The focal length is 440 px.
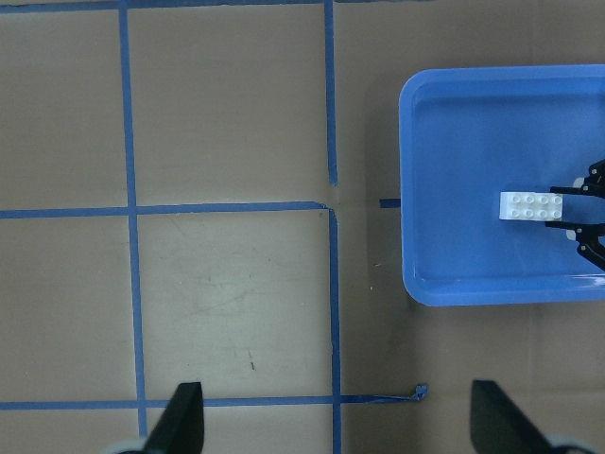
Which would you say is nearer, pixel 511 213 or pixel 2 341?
pixel 511 213

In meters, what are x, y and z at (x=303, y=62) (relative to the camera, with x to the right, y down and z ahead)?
(-0.001, -0.195, 0.515)

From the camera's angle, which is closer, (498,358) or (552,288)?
(552,288)

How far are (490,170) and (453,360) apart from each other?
23.5 centimetres

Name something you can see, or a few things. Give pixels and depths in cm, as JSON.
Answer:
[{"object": "blue tray", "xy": [416, 189], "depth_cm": 52.4}, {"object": "white blocks", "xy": [531, 205], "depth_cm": 50.5}]

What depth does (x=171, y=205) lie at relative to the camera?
1.728 ft

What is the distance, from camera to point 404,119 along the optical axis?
487 millimetres

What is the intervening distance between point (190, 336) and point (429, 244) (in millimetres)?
311

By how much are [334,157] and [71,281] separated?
0.35 m

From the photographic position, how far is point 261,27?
513mm

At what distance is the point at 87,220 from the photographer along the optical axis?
0.53 meters

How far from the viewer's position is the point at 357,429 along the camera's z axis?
543 millimetres

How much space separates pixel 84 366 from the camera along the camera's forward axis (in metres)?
0.54

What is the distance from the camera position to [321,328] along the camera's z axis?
535 mm

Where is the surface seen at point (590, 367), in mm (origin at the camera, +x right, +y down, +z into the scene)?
(351, 171, 537)

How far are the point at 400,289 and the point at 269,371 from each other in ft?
0.62

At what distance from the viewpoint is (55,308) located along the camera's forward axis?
53.4 centimetres
